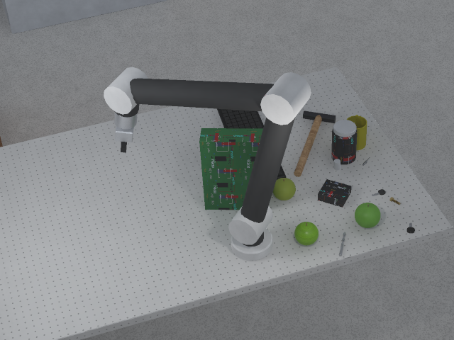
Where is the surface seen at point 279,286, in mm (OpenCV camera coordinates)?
(196, 439, 3861)

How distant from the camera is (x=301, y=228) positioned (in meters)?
3.035

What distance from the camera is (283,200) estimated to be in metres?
3.198

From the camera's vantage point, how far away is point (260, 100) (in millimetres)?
2638

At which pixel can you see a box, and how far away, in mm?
(334, 193), 3193 mm

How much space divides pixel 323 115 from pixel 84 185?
84.3 centimetres

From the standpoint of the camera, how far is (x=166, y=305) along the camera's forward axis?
2.917m

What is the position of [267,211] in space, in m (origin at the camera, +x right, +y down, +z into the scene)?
(0.119, 0.121, 2.998)

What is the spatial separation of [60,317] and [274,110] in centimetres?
87.1

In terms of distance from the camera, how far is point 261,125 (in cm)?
347.8

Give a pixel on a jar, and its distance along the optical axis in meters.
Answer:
(344, 142), 3.262 meters

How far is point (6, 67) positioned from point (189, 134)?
183.8 centimetres

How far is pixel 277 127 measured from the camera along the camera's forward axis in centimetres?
266.6

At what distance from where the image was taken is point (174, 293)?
294.9 cm

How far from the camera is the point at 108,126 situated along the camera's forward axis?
139.45 inches

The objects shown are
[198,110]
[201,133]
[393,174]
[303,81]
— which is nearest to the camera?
[303,81]

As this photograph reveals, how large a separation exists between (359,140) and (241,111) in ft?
1.436

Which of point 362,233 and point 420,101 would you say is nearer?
point 362,233

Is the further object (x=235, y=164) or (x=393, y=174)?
(x=393, y=174)
